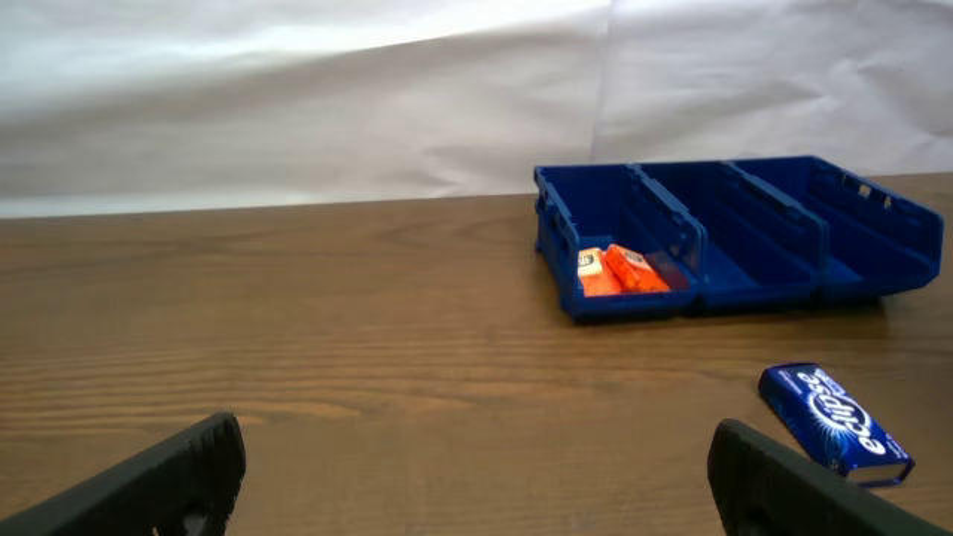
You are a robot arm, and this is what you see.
Query: Along the line the hand is pointing, how far ahead of the fingertips does the orange rectangular mint box at 641,280 lie?
Result: 27.8 cm.
Query: By how much should the gripper move forward to bring its tips level with the blue plastic three-compartment tray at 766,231?
Result: 33.5 cm.
Query: By how much, and which way, is the blue plastic three-compartment tray off to the side of the gripper?
Result: Right: 24.1 cm.
Query: so is the orange rectangular mint box at 641,280 left of the tool tip or what
Write 1 for yes and 0 for no.
Result: 0
